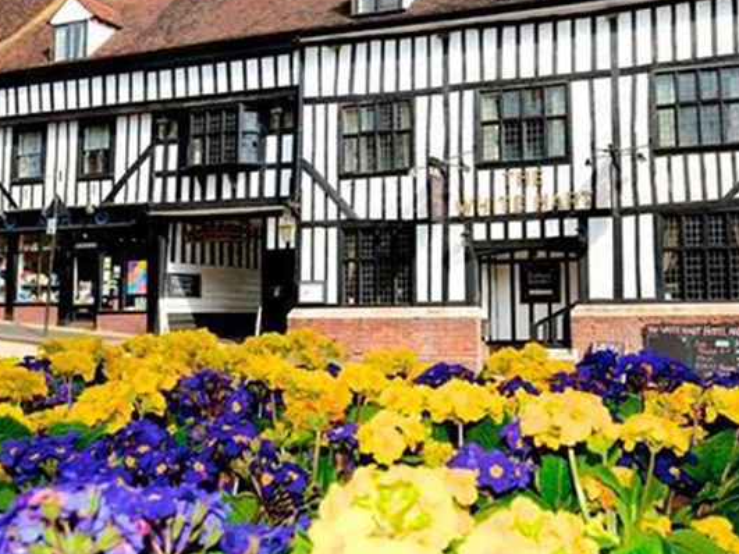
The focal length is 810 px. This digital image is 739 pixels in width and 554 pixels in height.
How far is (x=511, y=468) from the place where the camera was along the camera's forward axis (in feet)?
8.64

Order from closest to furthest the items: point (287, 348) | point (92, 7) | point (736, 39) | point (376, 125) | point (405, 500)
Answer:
point (405, 500), point (287, 348), point (736, 39), point (376, 125), point (92, 7)

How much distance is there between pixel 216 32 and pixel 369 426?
49.1 feet

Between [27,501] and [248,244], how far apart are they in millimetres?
18061

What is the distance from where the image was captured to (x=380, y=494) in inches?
57.3

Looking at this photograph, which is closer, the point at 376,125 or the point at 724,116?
the point at 724,116

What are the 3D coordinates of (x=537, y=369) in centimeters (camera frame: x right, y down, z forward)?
(102, 56, 487)

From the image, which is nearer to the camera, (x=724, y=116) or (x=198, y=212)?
(x=724, y=116)

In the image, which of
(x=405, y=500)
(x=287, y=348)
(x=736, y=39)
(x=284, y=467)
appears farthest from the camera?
(x=736, y=39)

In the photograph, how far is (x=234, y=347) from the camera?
5.41 metres

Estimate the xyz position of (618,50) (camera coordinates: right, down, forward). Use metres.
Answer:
(4.02, -3.65, 12.85)

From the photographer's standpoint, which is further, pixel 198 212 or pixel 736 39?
pixel 198 212

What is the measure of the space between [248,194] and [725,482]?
1317 centimetres

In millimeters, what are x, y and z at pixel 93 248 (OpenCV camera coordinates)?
(-5916, -621, 17764)

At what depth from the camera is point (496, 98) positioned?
13734 millimetres

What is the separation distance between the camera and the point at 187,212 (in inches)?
638

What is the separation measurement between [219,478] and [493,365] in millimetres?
2636

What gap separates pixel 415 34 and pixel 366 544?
45.7 feet

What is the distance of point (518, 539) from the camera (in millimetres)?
1352

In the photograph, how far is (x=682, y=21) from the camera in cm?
1244

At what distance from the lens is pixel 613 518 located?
270 centimetres

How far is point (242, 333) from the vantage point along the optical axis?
726 inches

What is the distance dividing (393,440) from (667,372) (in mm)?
2525
